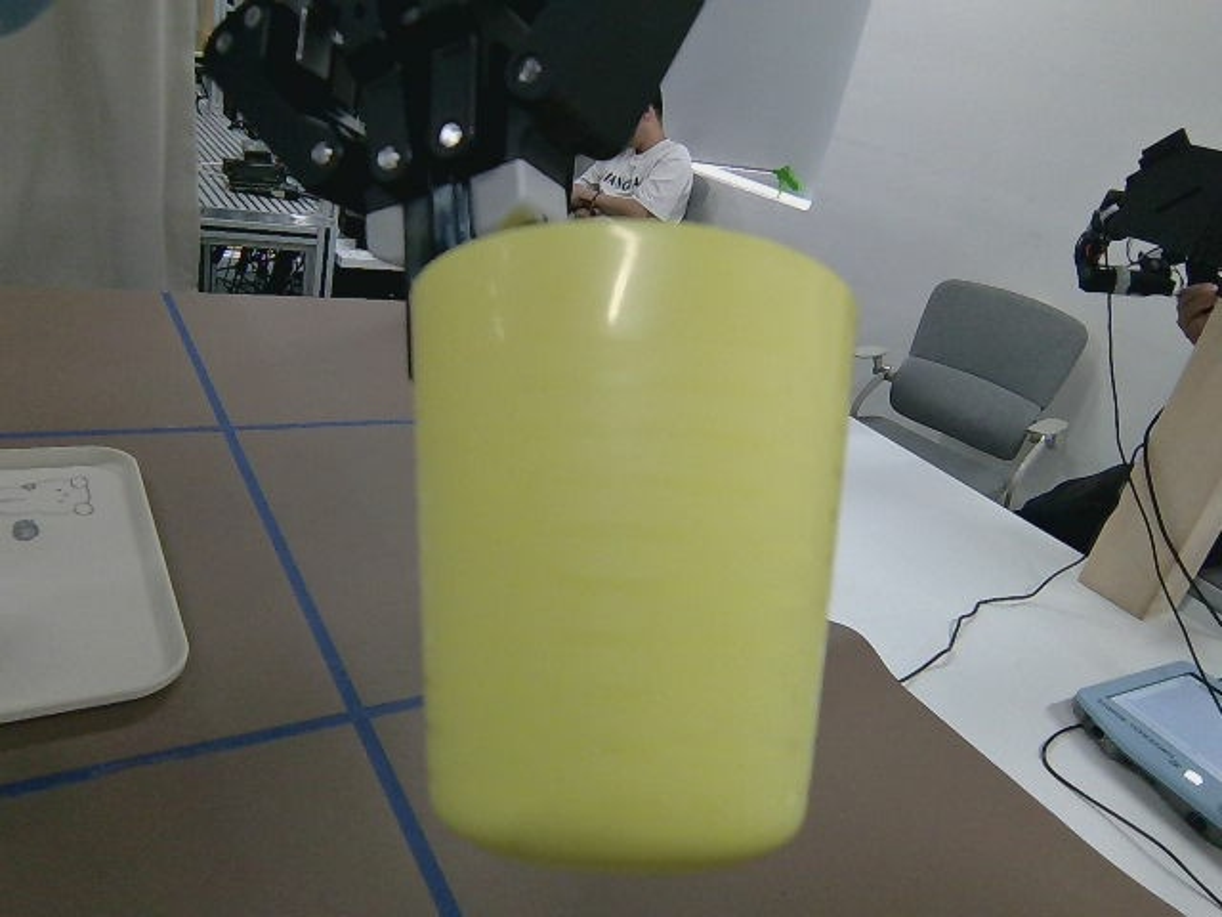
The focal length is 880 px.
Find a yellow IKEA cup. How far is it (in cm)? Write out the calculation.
Location: (634, 381)
Edges: (604, 866), (638, 223)
Apparent size = √((638 − 604)² + (866 − 223)²) = 644 px
Physical size ≈ 9.4 cm
Depth = focal length × physical size / apparent size = 880 × 9.4 / 644 = 12.8 cm
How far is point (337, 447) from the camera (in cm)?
84.6
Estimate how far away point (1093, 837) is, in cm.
73.7
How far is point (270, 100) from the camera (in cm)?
20.7
